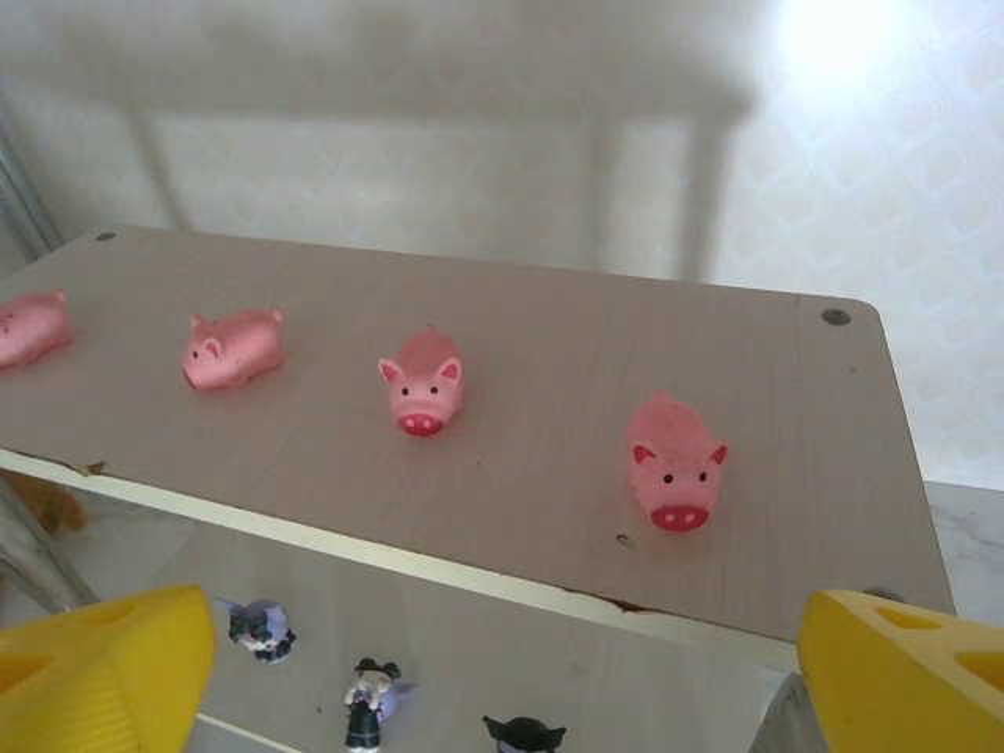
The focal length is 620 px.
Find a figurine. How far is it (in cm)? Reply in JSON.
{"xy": [259, 626], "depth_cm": 44.3}
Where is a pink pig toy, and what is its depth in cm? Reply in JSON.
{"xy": [675, 474], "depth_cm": 19.7}
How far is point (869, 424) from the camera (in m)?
0.240
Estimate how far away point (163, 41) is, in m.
0.559
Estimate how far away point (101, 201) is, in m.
0.712
